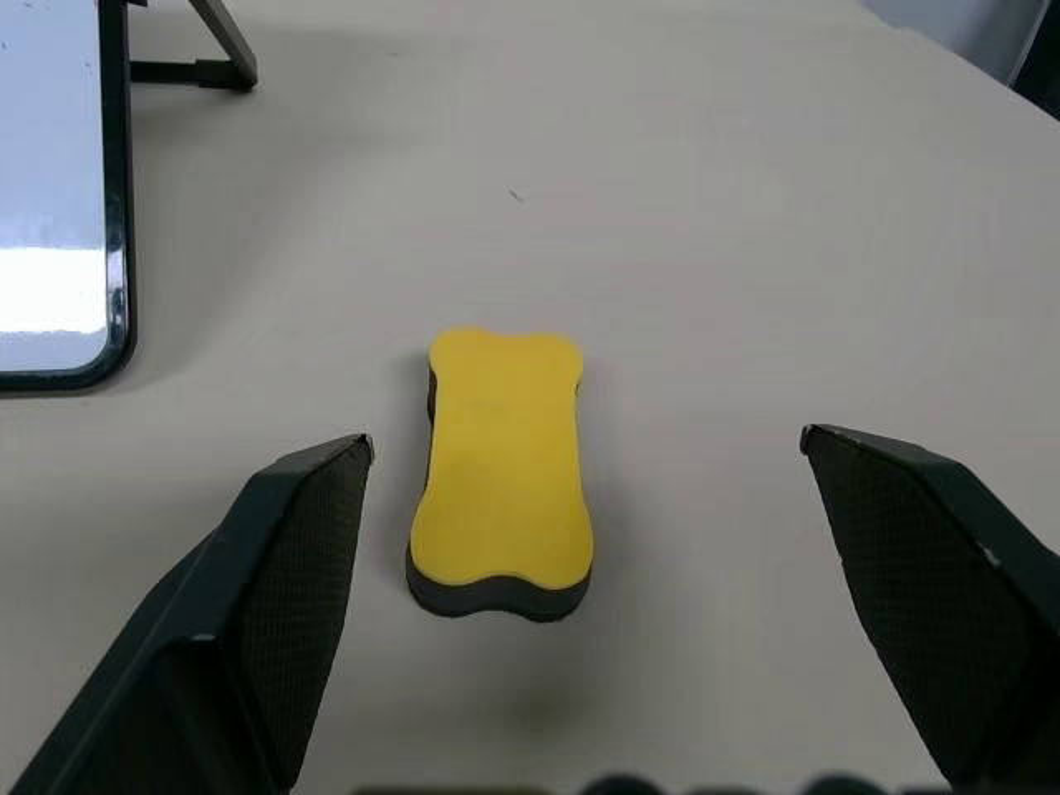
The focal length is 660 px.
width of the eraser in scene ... 3.1 centimeters
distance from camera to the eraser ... 13.4 centimeters
